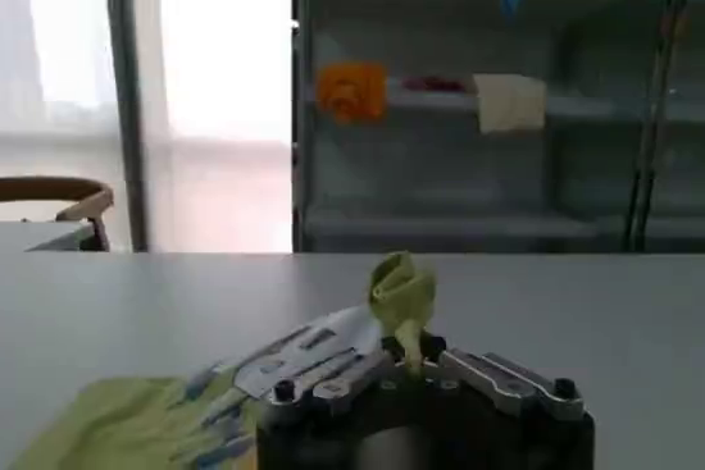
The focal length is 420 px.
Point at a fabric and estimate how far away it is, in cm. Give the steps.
Location: (510, 94)
Opposite edges: (478, 103), (545, 103)
Span in pixels = 545 - 478 = 67 px
Actual span ≈ 19.6 cm
Distance from the camera = focal length · actual span / span in pixels = 420 · 19.6 / 67 = 122.9 cm
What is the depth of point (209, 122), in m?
1.644
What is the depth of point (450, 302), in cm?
49.3
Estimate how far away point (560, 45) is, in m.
1.519
